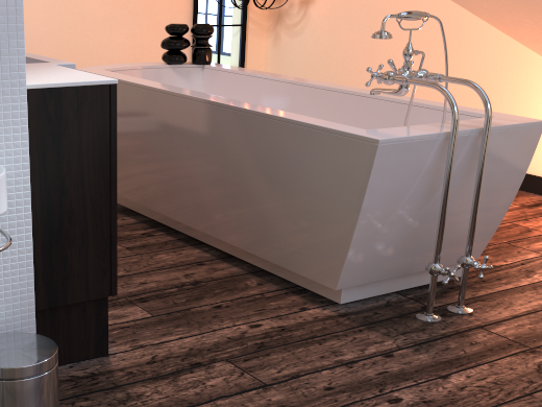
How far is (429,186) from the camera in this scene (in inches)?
125

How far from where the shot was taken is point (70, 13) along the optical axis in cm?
587

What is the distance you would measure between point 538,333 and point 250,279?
3.47 ft

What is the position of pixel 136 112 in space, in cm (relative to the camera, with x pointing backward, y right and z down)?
(-407, -60, -40)

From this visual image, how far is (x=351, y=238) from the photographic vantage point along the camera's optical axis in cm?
309

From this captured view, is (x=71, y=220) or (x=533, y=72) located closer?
(x=71, y=220)

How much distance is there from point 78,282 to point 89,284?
36 mm

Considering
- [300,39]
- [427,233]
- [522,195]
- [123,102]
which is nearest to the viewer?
[427,233]

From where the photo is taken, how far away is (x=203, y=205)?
3781 mm

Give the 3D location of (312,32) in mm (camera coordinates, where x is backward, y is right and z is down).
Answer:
(-6493, 273, -1163)

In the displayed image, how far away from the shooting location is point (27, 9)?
18.6 feet

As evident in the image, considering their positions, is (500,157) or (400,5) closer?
(500,157)

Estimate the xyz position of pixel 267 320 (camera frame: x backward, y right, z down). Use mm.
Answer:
(-3164, -13, 402)

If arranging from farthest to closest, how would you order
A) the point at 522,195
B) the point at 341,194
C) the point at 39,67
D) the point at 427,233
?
the point at 522,195, the point at 427,233, the point at 341,194, the point at 39,67

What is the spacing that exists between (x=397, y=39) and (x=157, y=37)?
1.60 metres

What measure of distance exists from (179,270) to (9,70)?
64.9 inches

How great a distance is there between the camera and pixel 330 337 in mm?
3052

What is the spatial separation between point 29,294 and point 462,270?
1.64 meters

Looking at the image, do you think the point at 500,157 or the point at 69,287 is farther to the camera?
the point at 500,157

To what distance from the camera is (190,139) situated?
3.76 meters

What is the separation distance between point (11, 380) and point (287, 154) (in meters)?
1.50

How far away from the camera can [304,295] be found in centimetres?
343

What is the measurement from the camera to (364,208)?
303 centimetres
